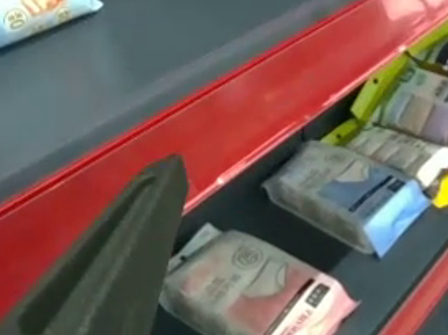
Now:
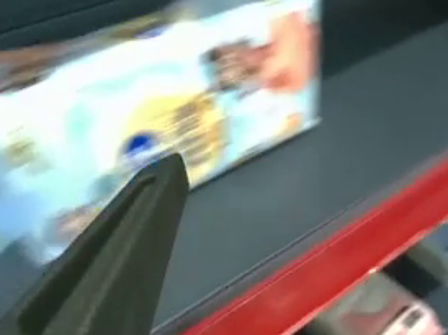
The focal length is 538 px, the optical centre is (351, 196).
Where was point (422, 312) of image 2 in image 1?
[327, 286]
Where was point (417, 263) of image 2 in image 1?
[320, 233]
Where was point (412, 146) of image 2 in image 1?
[244, 14]
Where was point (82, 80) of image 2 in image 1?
out of view
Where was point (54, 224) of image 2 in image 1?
out of view
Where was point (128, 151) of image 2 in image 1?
out of view
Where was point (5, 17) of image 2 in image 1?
out of view
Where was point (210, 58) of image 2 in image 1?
out of view
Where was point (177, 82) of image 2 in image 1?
out of view
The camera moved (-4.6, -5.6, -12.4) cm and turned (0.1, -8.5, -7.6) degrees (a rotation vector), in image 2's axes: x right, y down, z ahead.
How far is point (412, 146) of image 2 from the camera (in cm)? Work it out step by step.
In image 1: (244, 14)
Lens distortion: small
With the camera's turn undone = (244, 14) rotated by (-0.1, 8.5, 7.6) degrees = (349, 11)
Disparity in y = 11 - 146 = -135 px
Pixels from centre = 11 - 196 = -185 px
Depth = (focal length × move down - pixels from centre × move ahead) / disparity = (538 × (-5.6) - (-185) × (-12.4)) / (-135) = (-3012.8 - 2294) / (-135) = -5306.8 / (-135) = 39.3 cm
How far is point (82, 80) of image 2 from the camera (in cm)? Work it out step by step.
In image 1: out of view, so can't triangulate
Depth ≈ 29.6 cm
